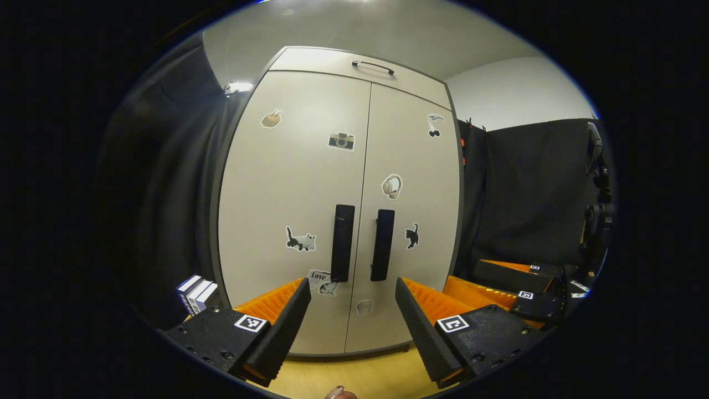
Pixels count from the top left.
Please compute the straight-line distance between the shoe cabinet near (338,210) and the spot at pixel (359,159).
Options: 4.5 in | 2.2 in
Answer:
4.5 in
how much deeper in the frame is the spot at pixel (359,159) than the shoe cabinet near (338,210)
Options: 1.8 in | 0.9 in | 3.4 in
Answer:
1.8 in
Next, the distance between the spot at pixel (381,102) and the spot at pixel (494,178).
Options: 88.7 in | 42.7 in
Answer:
42.7 in
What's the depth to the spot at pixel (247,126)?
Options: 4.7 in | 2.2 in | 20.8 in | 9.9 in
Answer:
9.9 in
